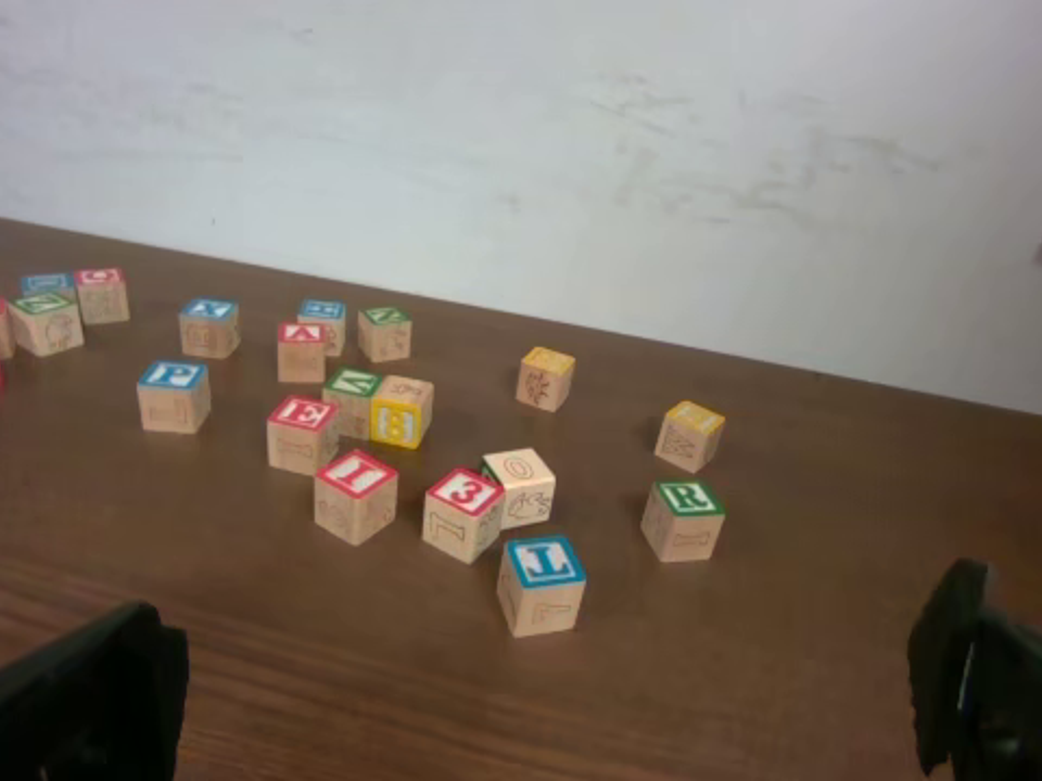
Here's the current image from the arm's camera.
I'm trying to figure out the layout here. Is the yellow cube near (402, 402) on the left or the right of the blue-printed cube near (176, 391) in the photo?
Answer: right
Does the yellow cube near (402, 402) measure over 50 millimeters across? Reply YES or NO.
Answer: NO
